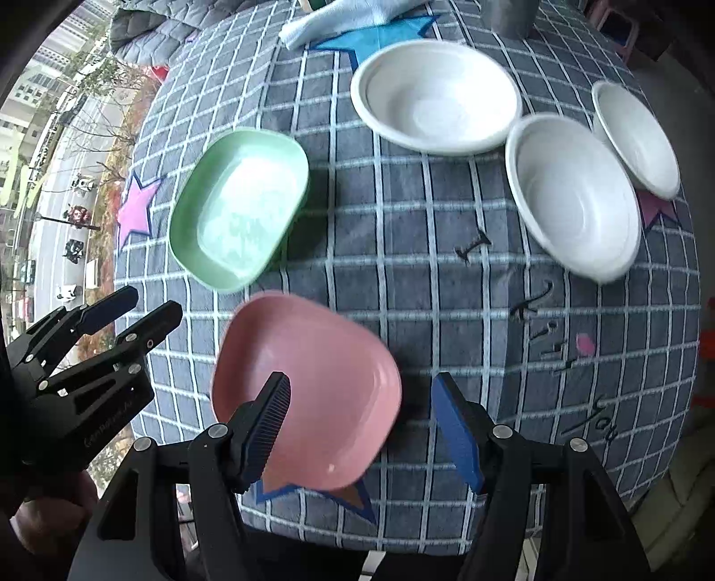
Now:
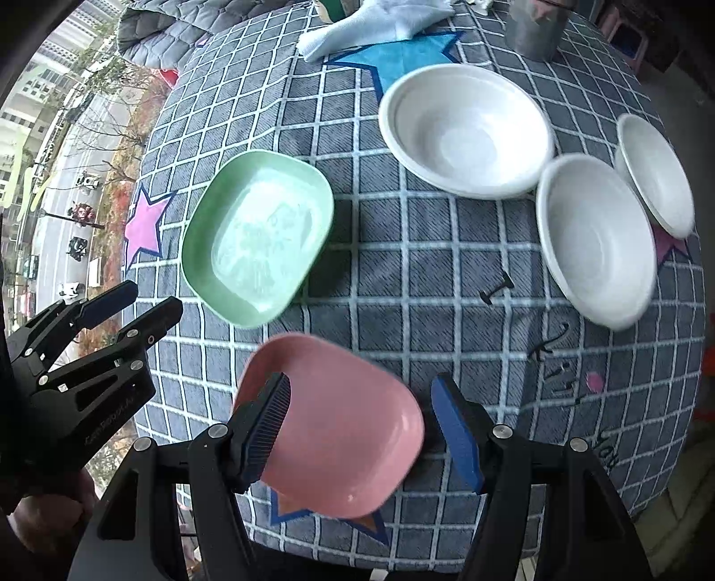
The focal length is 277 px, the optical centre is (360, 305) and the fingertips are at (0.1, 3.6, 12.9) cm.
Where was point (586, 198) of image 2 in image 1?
[561, 157]
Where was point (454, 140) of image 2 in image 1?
[426, 109]
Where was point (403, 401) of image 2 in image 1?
[381, 361]
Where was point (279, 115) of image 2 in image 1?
[262, 98]
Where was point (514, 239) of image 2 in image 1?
[489, 198]
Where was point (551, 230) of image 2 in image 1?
[524, 187]
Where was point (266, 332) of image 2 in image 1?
[247, 296]
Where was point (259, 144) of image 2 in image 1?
[244, 125]
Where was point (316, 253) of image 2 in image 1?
[291, 216]
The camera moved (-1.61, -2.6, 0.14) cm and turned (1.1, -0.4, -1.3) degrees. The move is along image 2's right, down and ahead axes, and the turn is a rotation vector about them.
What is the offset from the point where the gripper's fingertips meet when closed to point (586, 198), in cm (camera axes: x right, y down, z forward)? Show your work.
Same point in image 1: (561, 157)
Lens distortion: too large to triangulate
Depth by eye ≈ 16.1 cm
Right of the camera ≈ 19.1 cm
Down from the camera ≈ -9.1 cm
From the fingertips = (right, down, depth) − fingertips = (19.1, -9.1, 16.1) − (0.1, 3.6, 12.9) = (19.0, -12.7, 3.2) cm
Between the fingers? no
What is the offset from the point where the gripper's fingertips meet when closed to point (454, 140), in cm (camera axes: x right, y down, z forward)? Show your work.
Same point in image 1: (426, 109)
Lens distortion: large, but it has little effect on this depth
Without the rotation = (426, 109) rotated by (-1.1, 0.4, 1.3) degrees = (431, 118)
Shift in x = 431 − 454 = -23 px
Pixels from centre = 431 − 360 = 71 px
Depth = (focal length × move right − pixels from centre × move ahead) / shift = (277 × (-1.61) − 71 × 0.14) / (-23) = (-445.97 − 9.94) / (-23) = -455.91 / (-23) = 19.8 cm
Right of the camera ≈ 8.2 cm
Down from the camera ≈ -14.3 cm
From the fingertips = (right, down, depth) − fingertips = (8.2, -14.3, 19.8) − (0.1, 3.6, 12.9) = (8.1, -17.9, 6.9) cm
Between the fingers? no
